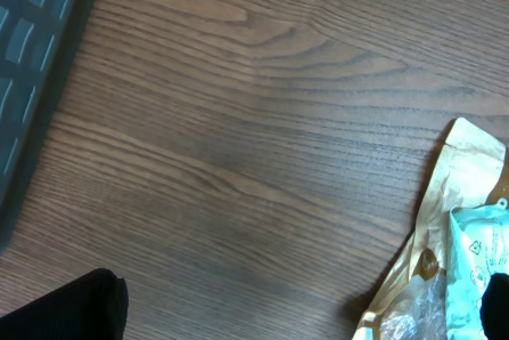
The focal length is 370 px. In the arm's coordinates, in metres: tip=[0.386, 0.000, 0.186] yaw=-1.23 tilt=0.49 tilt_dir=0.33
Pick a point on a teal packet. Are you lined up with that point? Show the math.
Teal packet: pixel (499, 239)
Spot straight below the gripper: (294, 212)
Error right in the picture ≈ 0.133 m
Error up in the picture ≈ -0.011 m
Picture right, in the arm's axes = (cos(yaw), sin(yaw)) = (cos(-1.23), sin(-1.23)) = (0.334, -0.942)
Picture up, in the arm's axes = (-sin(yaw), cos(yaw)) = (0.942, 0.334)
Move = error right * picture right + error up * picture up = 0.133 * (0.334, -0.942) + (-0.011) * (0.942, 0.334) = (0.034, -0.129) m
Goal = tip + move = (0.386, 0.000) + (0.034, -0.129) = (0.420, -0.129) m
Length of the move = sqrt(0.034^2 + (-0.129)^2) = 0.133 m
Lined up (within 0.02 m)? 0.133 >= 0.02, so no
